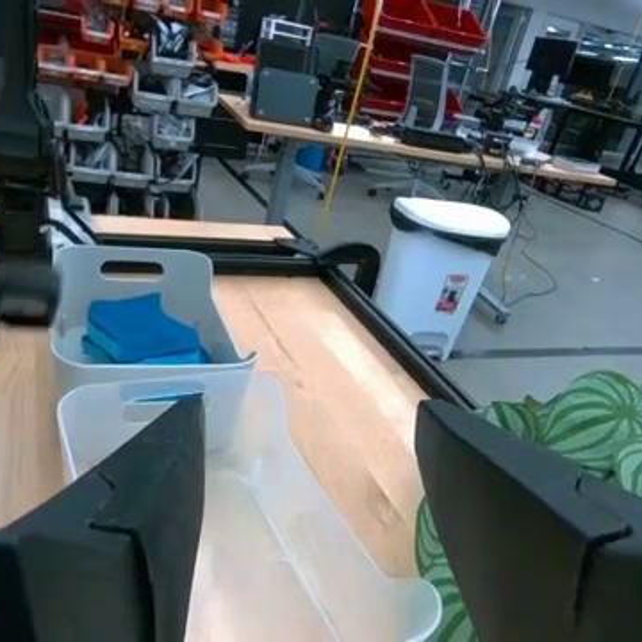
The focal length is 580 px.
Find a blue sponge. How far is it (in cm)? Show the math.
Location: (138, 336)
Endpoints: (88, 328), (193, 328)
Size in the image = 193 − 88 = 105 px
Actual size ≈ 8.6 cm
Depth = focal length × actual size / size in the image = 580 × 8.6 / 105 = 47.5 cm
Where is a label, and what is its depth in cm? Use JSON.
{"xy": [459, 279], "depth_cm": 218.9}
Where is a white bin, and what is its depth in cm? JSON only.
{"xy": [446, 238], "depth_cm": 205.4}
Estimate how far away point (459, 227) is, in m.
2.06
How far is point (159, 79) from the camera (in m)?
2.13
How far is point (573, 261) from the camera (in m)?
4.03
